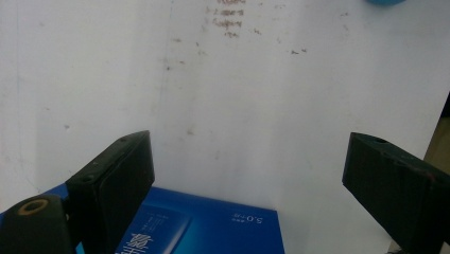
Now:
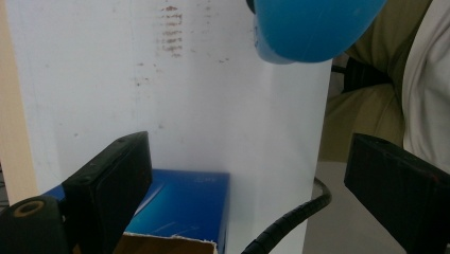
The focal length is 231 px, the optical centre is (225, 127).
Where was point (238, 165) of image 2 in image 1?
[290, 201]
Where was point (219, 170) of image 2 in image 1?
[262, 206]
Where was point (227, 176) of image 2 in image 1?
[274, 214]
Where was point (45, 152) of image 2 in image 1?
[18, 145]
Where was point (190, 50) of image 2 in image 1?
[253, 29]
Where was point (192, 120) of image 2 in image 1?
[237, 129]
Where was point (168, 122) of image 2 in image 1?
[202, 127]
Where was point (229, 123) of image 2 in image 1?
[290, 141]
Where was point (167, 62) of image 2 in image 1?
[216, 43]
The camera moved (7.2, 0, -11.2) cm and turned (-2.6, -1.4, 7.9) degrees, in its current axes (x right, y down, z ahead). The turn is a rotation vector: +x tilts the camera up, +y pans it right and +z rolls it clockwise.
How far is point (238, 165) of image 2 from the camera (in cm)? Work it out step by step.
Match in image 1: (290, 201)
Lens distortion: small
Corrected for the turn = (290, 201) rotated by (2.6, 1.4, -7.9) degrees = (304, 180)
Disparity in x = 304 − 238 = 66 px
Pixels from centre = 304 − 225 = 79 px
Depth = (focal length × move right − pixels from centre × move ahead) ÷ disparity = (231 × 7.2 − 79 × (-11.2)) ÷ 66 = (1663.2 − (-884.8)) ÷ 66 = 2548 ÷ 66 = 38.6 cm
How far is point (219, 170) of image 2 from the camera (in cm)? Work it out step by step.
Match in image 1: (262, 206)
Lens distortion: small
Corrected for the turn = (262, 206) rotated by (2.6, 1.4, -7.9) degrees = (277, 189)
Disparity in x = 277 − 219 = 58 px
Pixels from centre = 277 − 225 = 52 px
Depth = (focal length × move right − pixels from centre × move ahead) ÷ disparity = (231 × 7.2 − 52 × (-11.2)) ÷ 58 = (1663.2 − (-582.4)) ÷ 58 = 2245.6 ÷ 58 = 38.7 cm
